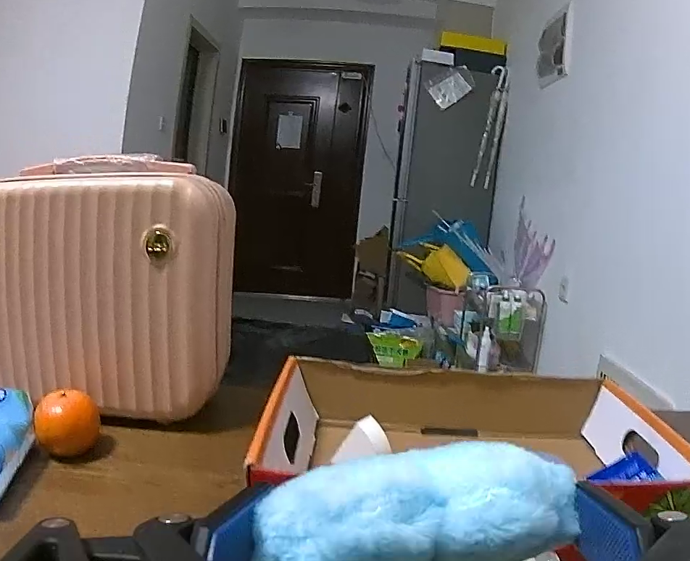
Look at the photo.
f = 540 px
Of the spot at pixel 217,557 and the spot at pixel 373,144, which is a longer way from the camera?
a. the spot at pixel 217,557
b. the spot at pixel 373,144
b. the spot at pixel 373,144

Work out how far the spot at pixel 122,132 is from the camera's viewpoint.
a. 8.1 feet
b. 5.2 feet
a. 8.1 feet

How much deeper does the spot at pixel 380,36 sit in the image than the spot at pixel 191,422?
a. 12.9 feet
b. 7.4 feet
a. 12.9 feet

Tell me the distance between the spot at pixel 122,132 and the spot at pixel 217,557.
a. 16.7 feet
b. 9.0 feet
b. 9.0 feet

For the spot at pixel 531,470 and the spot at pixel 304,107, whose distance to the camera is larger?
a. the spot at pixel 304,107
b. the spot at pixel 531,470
a. the spot at pixel 304,107

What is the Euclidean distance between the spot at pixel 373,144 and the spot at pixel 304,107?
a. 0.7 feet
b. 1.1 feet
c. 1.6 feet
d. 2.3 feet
d. 2.3 feet

